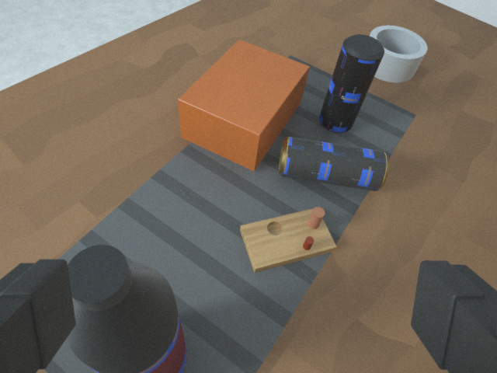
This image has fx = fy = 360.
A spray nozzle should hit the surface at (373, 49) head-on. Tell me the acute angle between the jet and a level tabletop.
Approx. 90°.
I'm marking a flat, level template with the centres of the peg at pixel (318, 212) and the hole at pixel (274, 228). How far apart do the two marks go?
Approx. 2 in.
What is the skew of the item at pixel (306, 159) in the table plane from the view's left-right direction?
Approx. 7°.
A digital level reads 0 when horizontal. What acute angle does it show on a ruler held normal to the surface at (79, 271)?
Approx. 90°.
